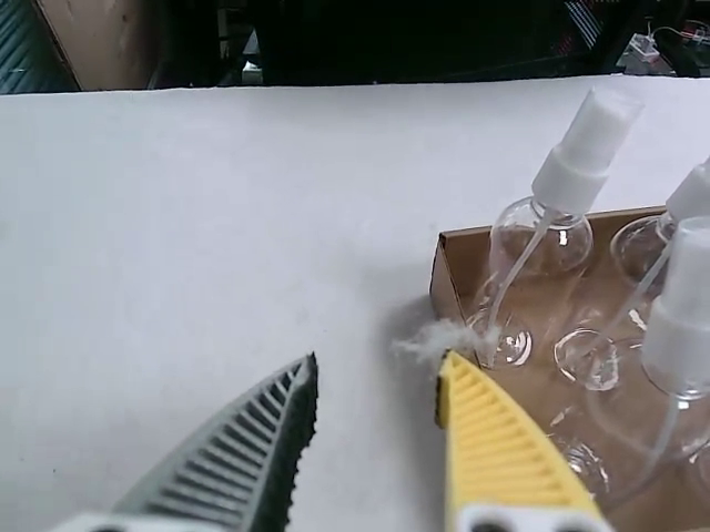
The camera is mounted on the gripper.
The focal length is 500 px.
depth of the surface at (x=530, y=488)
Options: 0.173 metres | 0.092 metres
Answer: 0.092 metres
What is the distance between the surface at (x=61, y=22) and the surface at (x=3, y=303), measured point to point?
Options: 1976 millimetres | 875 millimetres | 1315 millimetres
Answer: 875 millimetres
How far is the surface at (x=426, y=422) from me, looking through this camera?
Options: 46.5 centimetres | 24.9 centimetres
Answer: 24.9 centimetres
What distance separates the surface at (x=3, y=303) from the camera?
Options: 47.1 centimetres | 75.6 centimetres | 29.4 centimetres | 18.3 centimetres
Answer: 29.4 centimetres
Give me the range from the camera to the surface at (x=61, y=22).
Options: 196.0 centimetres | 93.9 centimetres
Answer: 93.9 centimetres
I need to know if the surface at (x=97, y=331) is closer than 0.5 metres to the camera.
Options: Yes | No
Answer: Yes
